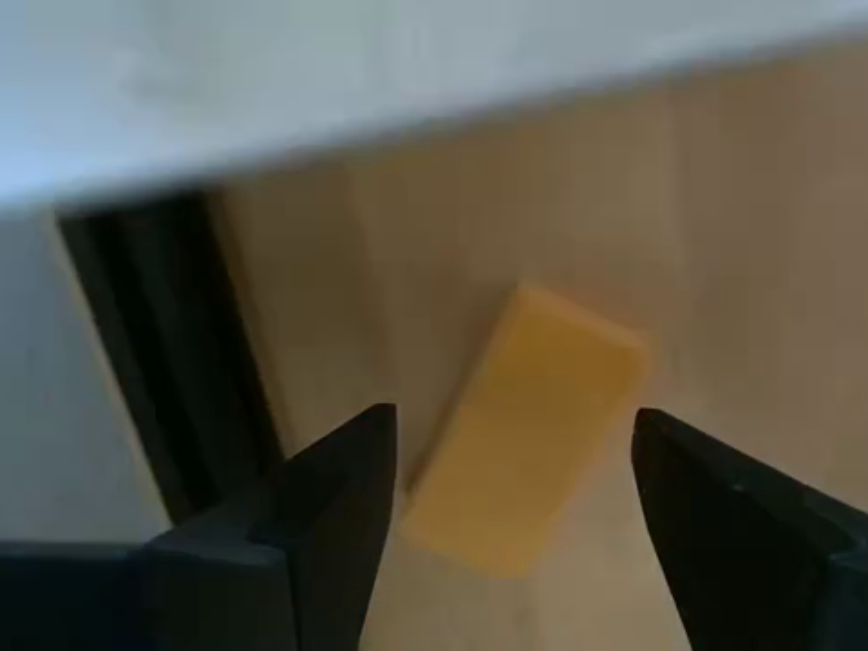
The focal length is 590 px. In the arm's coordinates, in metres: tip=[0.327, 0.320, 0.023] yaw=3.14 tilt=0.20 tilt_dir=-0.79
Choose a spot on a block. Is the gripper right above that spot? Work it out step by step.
Block: at (554, 382)
Going straight down, the gripper lands at: (524, 398)
Offset right in the picture ≈ 0.006 m
Offset up in the picture ≈ 0.004 m
Picture right, in the arm's axes = (cos(yaw), sin(yaw)) = (cos(3.14), sin(3.14)) = (-1.000, 0.002)
Picture up, in the arm's axes = (-sin(yaw), cos(yaw)) = (-0.002, -1.000)
Move = offset right × picture right + offset up × picture up = 0.006 × (-1.000, 0.002) + 0.004 × (-0.002, -1.000) = (-0.006, -0.004) m
Goal = tip + move = (0.327, 0.320) + (-0.006, -0.004) = (0.321, 0.316) m
Distance to move = √((-0.006)² + (-0.004)²) = 0.007 m
Lined up (within 0.02 m)? 0.007 < 0.02, so yes
